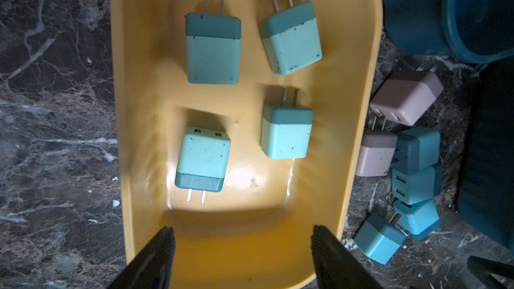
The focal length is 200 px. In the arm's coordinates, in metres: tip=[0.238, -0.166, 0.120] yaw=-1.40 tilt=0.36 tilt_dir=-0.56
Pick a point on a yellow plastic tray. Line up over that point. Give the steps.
Yellow plastic tray: at (244, 258)
Spot straight below the gripper: (219, 168)
Gap right in the picture ≈ 0.021 m
Gap up in the picture ≈ -0.087 m
Picture right, in the arm's axes = (cos(yaw), sin(yaw)) = (cos(-1.40), sin(-1.40)) = (0.170, -0.985)
Picture up, in the arm's axes = (-sin(yaw), cos(yaw)) = (0.985, 0.170)
Move = gap right × picture right + gap up × picture up = 0.021 × (0.170, -0.985) + (-0.087) × (0.985, 0.170) = (-0.082, -0.035) m
Target = tip + move = (0.238, -0.166) + (-0.082, -0.035) = (0.156, -0.201) m
Length of the move = √((-0.082)² + (-0.035)²) = 0.089 m
Lined up before the move (within 0.02 m)? 0.089 ≥ 0.02, so no
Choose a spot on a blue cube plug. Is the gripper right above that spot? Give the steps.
Blue cube plug: at (420, 216)
Spot straight below the gripper: (219, 168)
Gap right in the picture ≈ 0.247 m
Gap up in the picture ≈ -0.087 m
Picture right, in the arm's axes = (cos(yaw), sin(yaw)) = (cos(-1.40), sin(-1.40)) = (0.170, -0.985)
Picture up, in the arm's axes = (-sin(yaw), cos(yaw)) = (0.985, 0.170)
Move = gap right × picture right + gap up × picture up = 0.247 × (0.170, -0.985) + (-0.087) × (0.985, 0.170) = (-0.044, -0.258) m
Target = tip + move = (0.238, -0.166) + (-0.044, -0.258) = (0.194, -0.424) m
Length of the move = √((-0.044)² + (-0.258)²) = 0.262 m
Lined up (within 0.02 m)? 0.262 ≥ 0.02, so no
